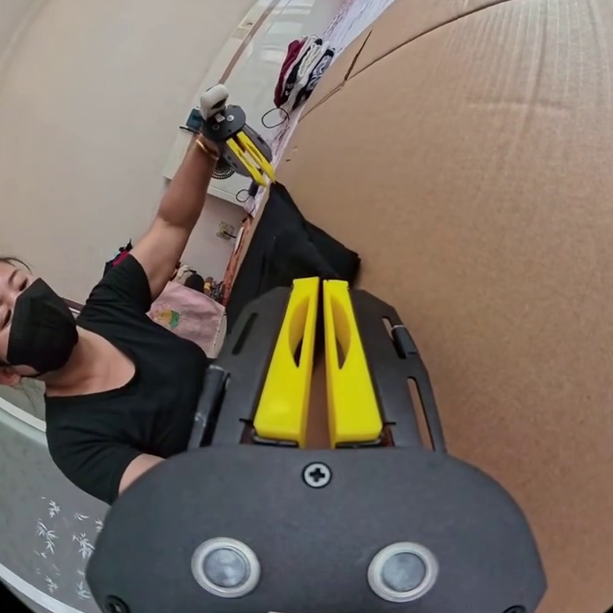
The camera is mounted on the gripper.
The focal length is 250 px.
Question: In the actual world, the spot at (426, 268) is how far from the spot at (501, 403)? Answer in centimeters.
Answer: 8.2 cm.

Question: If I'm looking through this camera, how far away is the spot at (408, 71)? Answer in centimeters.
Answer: 18.5 cm.

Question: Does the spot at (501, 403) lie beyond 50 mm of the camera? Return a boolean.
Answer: True

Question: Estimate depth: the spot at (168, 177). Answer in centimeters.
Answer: 139.0 cm.

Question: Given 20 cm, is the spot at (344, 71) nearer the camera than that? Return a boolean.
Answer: False

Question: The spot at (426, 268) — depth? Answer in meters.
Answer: 0.130 m.

